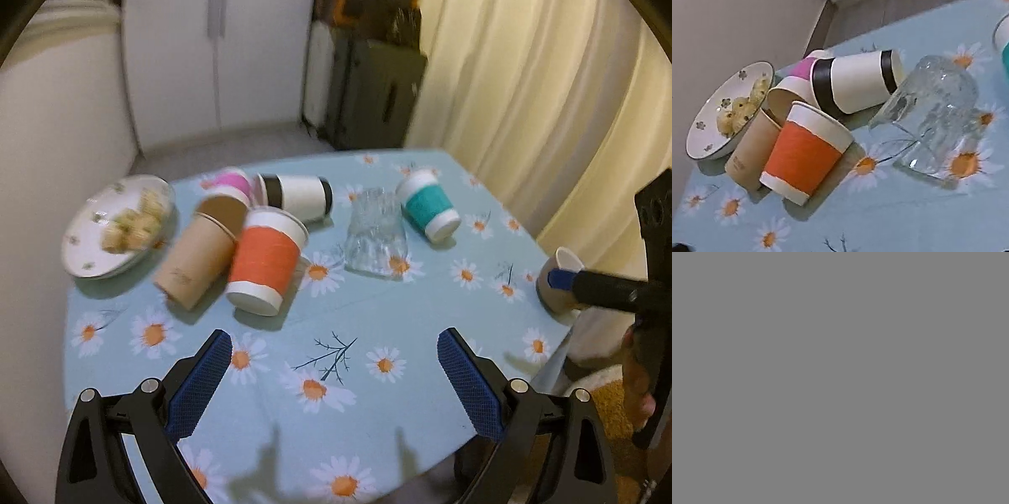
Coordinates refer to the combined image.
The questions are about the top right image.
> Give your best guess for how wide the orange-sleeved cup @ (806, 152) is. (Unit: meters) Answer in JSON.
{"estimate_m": 0.065}
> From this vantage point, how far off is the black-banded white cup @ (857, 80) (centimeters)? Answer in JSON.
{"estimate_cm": 36.6}
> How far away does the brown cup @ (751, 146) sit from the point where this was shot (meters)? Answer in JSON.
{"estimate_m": 0.400}
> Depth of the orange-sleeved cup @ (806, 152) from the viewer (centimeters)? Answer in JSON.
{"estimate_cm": 34.5}
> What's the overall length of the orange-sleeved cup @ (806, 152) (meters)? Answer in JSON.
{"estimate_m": 0.091}
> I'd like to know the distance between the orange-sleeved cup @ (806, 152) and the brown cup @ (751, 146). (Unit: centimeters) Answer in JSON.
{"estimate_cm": 9.0}
